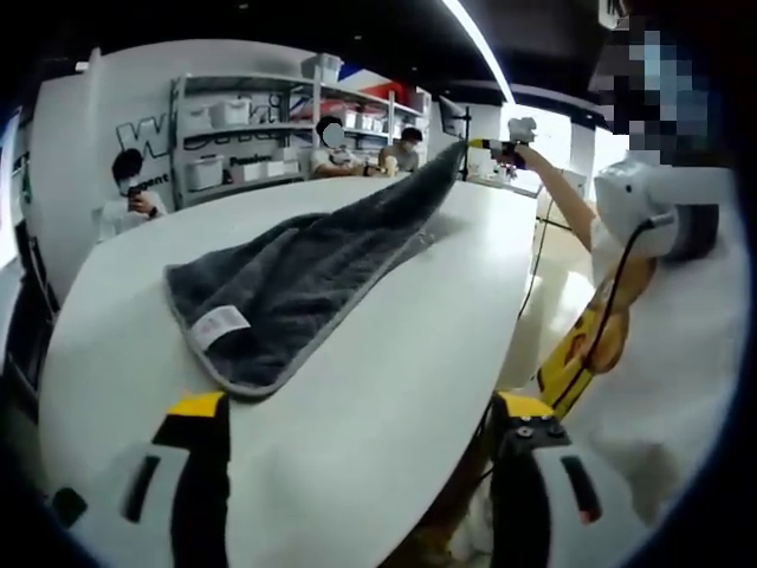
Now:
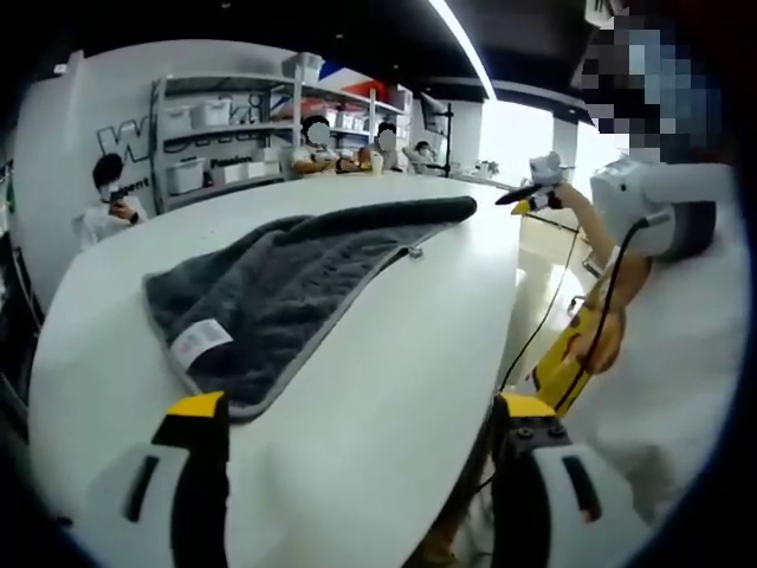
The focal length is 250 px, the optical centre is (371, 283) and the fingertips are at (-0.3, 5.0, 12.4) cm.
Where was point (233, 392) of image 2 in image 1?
[247, 373]
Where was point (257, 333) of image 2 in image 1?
[272, 320]
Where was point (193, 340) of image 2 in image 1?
[213, 323]
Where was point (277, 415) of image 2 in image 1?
[286, 401]
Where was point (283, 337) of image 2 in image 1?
[296, 326]
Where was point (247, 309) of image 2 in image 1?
[264, 298]
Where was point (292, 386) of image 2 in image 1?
[302, 371]
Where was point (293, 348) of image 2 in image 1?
[306, 336]
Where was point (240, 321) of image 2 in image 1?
[257, 309]
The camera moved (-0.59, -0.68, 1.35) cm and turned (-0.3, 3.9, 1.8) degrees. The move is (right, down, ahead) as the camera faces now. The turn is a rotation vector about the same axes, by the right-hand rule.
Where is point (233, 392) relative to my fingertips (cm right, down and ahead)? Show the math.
Same point in image 1: (247, 373)
Lens distortion: too large to triangulate
Depth by eye ≈ 15.0 cm
Right of the camera ≈ -10.1 cm
Down from the camera ≈ 8.0 cm
From the fingertips = (right, down, depth) - fingertips = (-10.1, 8.0, 15.0) - (-0.3, 5.0, 12.4) = (-9.8, 3.0, 2.6) cm
Between the fingers? no
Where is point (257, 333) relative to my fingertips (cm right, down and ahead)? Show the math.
Same point in image 1: (272, 320)
Lens distortion: too large to triangulate
Depth by eye ≈ 20.4 cm
Right of the camera ≈ -10.3 cm
Down from the camera ≈ 4.4 cm
From the fingertips = (right, down, depth) - fingertips = (-10.3, 4.4, 20.4) - (-0.3, 5.0, 12.4) = (-10.0, -0.6, 8.0) cm
Between the fingers? no
